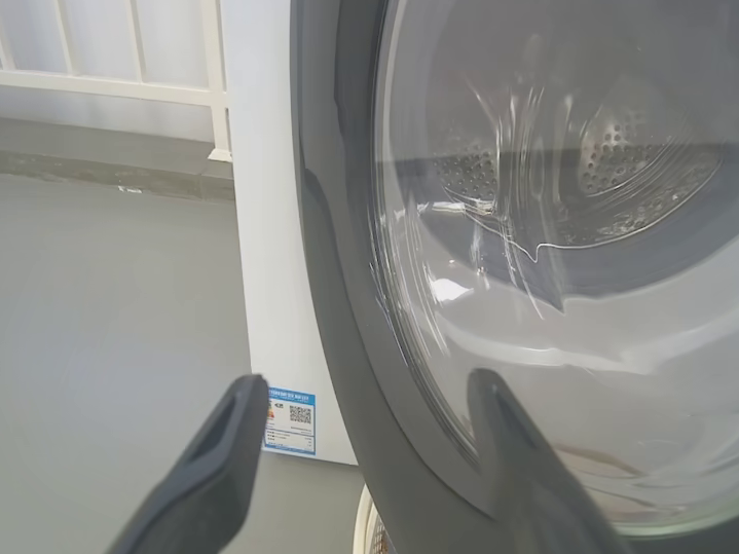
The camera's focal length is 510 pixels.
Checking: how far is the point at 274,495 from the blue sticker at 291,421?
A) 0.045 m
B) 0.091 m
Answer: B)
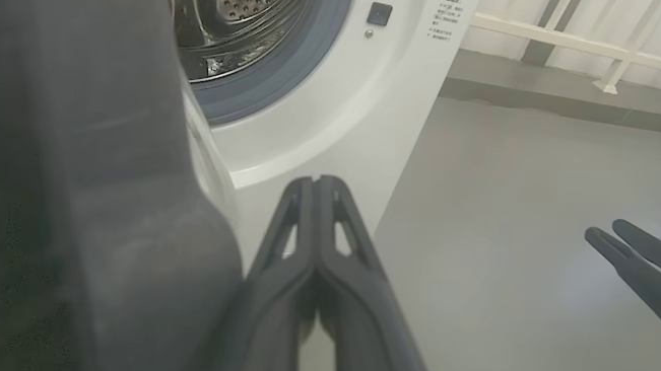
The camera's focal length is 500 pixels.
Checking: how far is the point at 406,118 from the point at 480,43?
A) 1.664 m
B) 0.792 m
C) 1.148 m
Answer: C)
